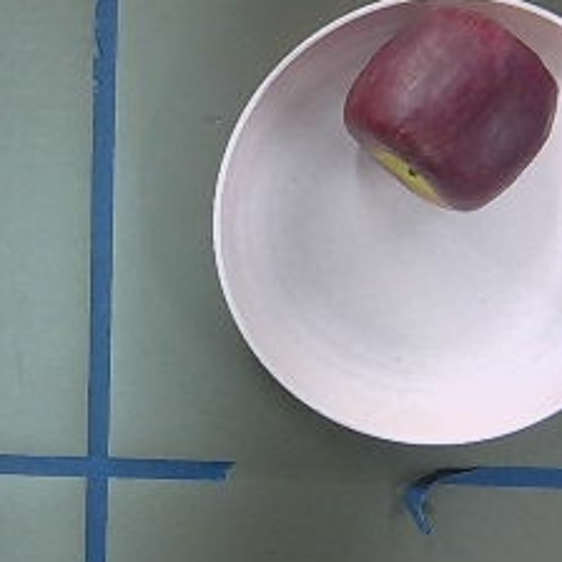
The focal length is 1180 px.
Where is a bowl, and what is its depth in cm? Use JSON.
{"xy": [427, 324], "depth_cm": 52.5}
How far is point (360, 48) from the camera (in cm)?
49.2
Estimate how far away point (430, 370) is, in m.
0.527
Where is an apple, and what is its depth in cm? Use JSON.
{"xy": [455, 101], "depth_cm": 43.9}
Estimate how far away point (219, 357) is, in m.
0.534
